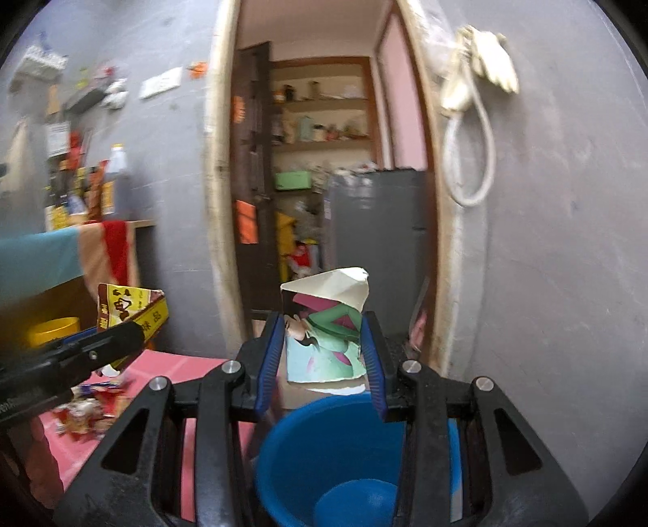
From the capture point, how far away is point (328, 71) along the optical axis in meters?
1.723

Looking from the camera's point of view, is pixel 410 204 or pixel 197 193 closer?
pixel 197 193

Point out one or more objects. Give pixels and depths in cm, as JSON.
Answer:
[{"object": "round blue plastic bucket", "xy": [324, 457], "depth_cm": 35.0}]

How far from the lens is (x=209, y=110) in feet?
2.036

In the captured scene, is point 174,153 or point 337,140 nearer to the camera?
point 174,153

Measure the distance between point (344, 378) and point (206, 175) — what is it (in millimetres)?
725

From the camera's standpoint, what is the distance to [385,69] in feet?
4.739

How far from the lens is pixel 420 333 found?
1.063 metres

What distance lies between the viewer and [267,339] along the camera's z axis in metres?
0.095

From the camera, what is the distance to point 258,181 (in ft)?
4.799

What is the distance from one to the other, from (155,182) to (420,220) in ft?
3.524

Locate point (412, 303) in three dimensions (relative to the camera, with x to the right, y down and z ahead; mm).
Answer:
(445, 221, 1123)

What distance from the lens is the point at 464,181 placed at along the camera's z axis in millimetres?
641

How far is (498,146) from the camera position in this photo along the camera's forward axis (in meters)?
0.519

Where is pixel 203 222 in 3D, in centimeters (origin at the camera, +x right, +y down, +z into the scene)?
(-34.7, -10.4, 68.4)

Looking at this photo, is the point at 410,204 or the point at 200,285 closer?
the point at 200,285

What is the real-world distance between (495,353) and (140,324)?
2.786 ft

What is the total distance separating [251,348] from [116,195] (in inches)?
28.01
